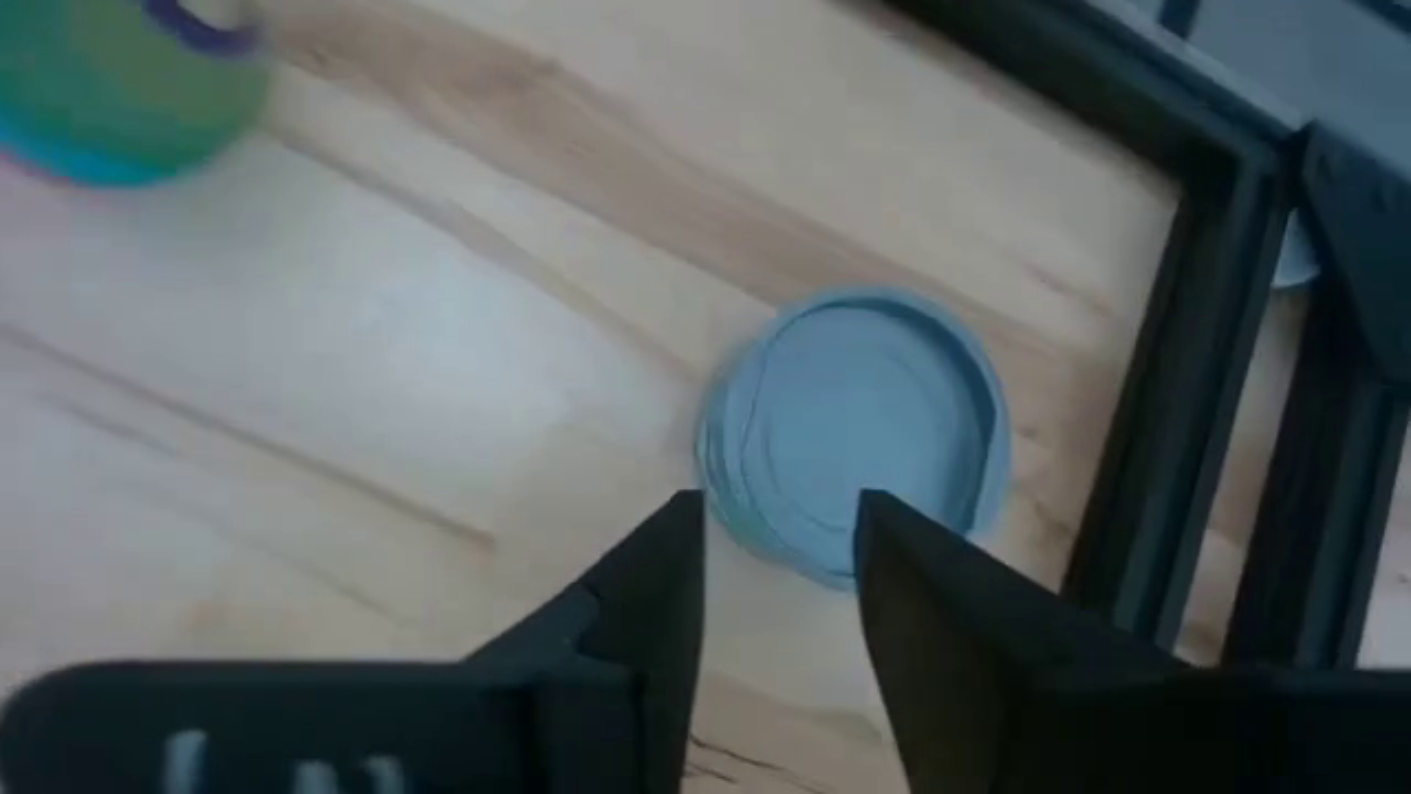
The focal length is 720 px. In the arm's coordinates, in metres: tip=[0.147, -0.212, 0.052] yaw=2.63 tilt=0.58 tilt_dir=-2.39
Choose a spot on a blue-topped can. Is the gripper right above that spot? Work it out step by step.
Blue-topped can: at (858, 431)
Going straight down, the gripper lands at: (705, 528)
Gap right in the image ~ 0.029 m
Gap up in the image ~ 0.021 m
Image right, in the arm's axes = (cos(yaw), sin(yaw)) = (cos(2.63), sin(2.63)) = (-0.872, 0.490)
Image up, in the arm's axes = (-sin(yaw), cos(yaw)) = (-0.490, -0.872)
Move = gap right * image right + gap up * image up = 0.029 * (-0.872, 0.490) + 0.021 * (-0.490, -0.872) = (-0.036, -0.004) m
New position = tip + move = (0.147, -0.212) + (-0.036, -0.004) = (0.111, -0.216) m
Length of the move = sqrt((-0.036)**2 + (-0.004)**2) = 0.036 m
Lined up (within 0.02 m)? 0.036 >= 0.02, so no
